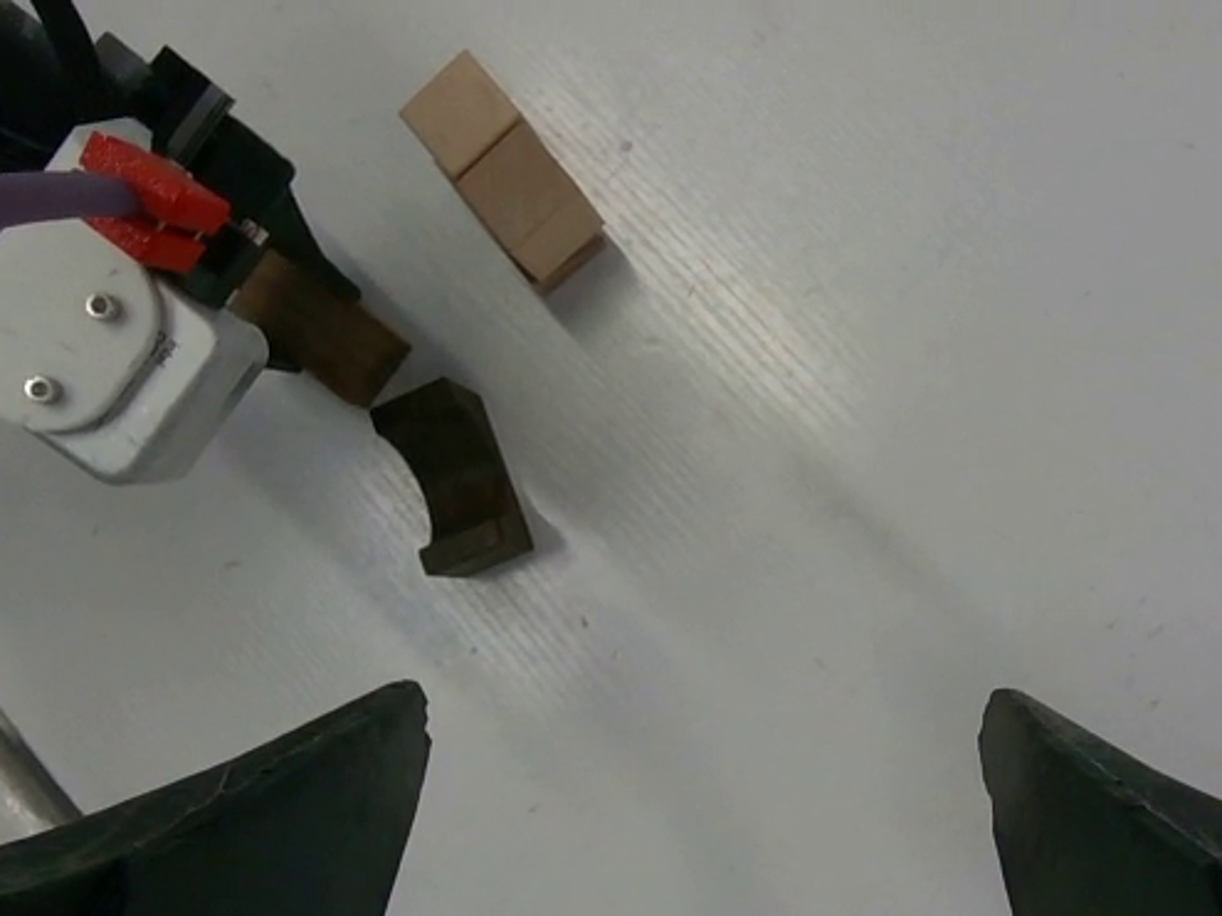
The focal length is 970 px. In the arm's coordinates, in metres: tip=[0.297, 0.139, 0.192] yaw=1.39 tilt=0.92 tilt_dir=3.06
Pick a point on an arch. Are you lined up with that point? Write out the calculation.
Arch: pixel (453, 477)
Going straight down, the gripper lands at: (800, 662)
Gap right in the picture ≈ -0.115 m
Gap up in the picture ≈ 0.063 m
Picture right, in the arm's axes = (cos(yaw), sin(yaw)) = (cos(1.39), sin(1.39)) = (0.180, 0.984)
Picture up, in the arm's axes = (-sin(yaw), cos(yaw)) = (-0.984, 0.180)
Move = gap right × picture right + gap up × picture up = -0.115 × (0.180, 0.984) + 0.063 × (-0.984, 0.180) = (-0.083, -0.102) m
Target = tip + move = (0.297, 0.139) + (-0.083, -0.102) = (0.214, 0.037) m
Distance to move = √((-0.083)² + (-0.102)²) = 0.132 m
Lined up (within 0.02 m)? 0.132 ≥ 0.02, so no
